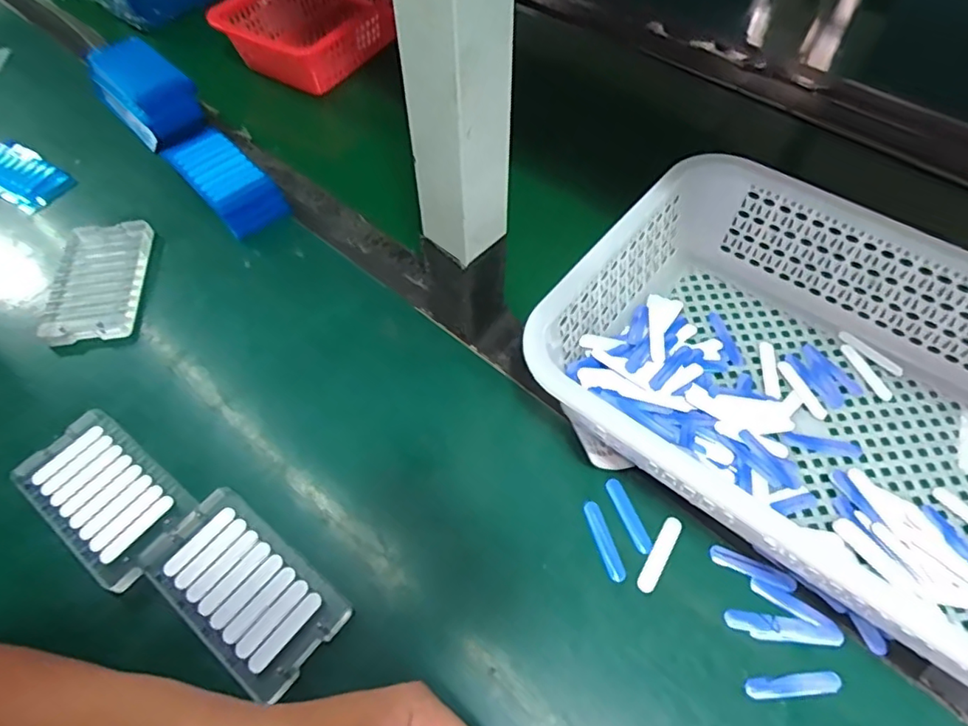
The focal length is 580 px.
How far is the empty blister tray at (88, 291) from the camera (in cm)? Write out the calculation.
Opposite edges: (147, 222), (50, 346)
Real size ≈ 13.3 cm
Size in pixels = √((147 − 50)² + (346 − 222)²) = 157 px
Distance from the camera = focal length × real size ÷ size in pixels = 580 × 13.3 ÷ 157 = 49.1 cm
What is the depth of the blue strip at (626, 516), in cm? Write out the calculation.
Opposite edges: (609, 479), (648, 554)
Real size ≈ 5.5 cm
Size in pixels = √((648 − 609)² + (554 − 479)²) = 85 px
Distance from the camera = focal length × real size ÷ size in pixels = 580 × 5.5 ÷ 85 = 37.5 cm
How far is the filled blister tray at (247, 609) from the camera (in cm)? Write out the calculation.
Opposite edges: (156, 540), (296, 680)
Real size ≈ 12.2 cm
Size in pixels = √((296 − 156)² + (680 − 540)²) = 198 px
Distance from the camera = focal length × real size ÷ size in pixels = 580 × 12.2 ÷ 198 = 35.7 cm
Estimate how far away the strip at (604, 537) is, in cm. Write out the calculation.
Opposite edges: (587, 501), (620, 582)
Real size ≈ 5.6 cm
Size in pixels = √((620 − 587)² + (582 − 501)²) = 87 px
Distance from the camera = focal length × real size ÷ size in pixels = 580 × 5.6 ÷ 87 = 37.3 cm
